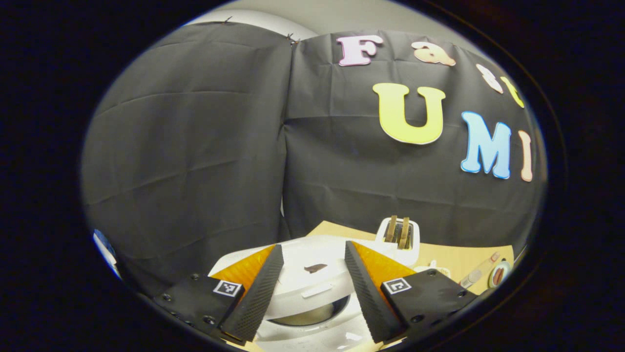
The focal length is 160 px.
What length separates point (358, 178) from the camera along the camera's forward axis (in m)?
0.720

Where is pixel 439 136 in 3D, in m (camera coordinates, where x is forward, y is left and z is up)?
(0.492, -0.547, 0.215)

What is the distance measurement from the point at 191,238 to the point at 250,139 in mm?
606

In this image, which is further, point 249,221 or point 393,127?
point 249,221

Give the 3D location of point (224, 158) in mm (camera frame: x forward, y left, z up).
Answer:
(595, 392, 103)

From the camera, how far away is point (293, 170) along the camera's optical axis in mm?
886

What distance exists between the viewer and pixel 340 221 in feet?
2.656

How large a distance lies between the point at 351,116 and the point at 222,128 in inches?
23.30

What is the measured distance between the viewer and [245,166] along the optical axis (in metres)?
0.684

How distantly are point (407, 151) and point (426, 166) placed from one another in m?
0.119

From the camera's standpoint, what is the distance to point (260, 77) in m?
0.623

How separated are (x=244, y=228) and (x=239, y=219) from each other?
6.8 cm

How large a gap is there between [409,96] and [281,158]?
771 mm

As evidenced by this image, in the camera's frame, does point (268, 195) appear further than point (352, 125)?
Yes

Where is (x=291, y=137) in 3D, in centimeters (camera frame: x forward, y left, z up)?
(85.2, 13.1, 27.1)

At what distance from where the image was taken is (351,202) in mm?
760

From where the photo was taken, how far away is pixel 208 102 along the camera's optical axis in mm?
471

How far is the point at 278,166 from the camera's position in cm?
84.2

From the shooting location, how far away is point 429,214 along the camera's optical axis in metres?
0.574

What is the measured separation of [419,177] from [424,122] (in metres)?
0.288
